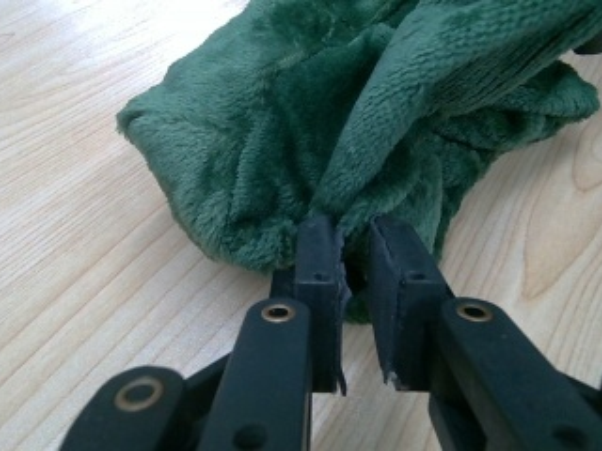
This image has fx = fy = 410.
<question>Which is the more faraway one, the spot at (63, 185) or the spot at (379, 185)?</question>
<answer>The spot at (63, 185).</answer>
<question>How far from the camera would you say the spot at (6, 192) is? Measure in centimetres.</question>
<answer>17.2 centimetres.</answer>
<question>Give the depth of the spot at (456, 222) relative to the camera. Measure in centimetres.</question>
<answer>15.7 centimetres.</answer>
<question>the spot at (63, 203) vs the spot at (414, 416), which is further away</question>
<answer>The spot at (63, 203).</answer>
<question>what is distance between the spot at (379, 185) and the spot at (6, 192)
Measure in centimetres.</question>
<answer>15.9 centimetres.</answer>
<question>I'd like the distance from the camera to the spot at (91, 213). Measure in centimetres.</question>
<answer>16.5 centimetres.</answer>
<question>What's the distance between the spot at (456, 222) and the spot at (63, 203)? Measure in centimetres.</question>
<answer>15.8 centimetres.</answer>
